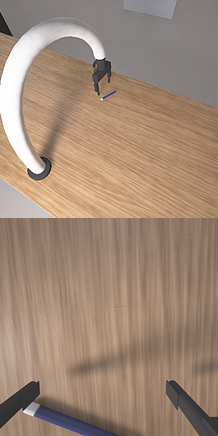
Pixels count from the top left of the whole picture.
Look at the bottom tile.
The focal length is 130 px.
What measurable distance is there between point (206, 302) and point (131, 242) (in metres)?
0.077

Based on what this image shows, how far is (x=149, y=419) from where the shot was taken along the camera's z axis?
0.372 ft

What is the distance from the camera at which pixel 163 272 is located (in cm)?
9.9

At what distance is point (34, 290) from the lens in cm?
10.7

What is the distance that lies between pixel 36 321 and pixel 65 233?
0.244 feet

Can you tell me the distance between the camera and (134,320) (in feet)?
0.344

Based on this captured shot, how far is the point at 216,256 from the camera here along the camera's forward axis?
96 mm

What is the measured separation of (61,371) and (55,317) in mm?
47

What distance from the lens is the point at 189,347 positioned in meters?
0.104

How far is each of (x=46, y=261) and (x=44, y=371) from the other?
0.305 ft

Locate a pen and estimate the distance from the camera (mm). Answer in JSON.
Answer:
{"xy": [66, 421], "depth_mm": 110}

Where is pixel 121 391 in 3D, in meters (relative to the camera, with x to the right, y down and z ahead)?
(0.011, 0.058, 0.112)

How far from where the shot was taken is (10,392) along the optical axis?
0.387 ft

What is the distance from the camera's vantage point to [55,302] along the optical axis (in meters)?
0.107

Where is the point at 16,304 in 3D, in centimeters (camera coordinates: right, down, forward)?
(-7.7, -1.9, 10.9)
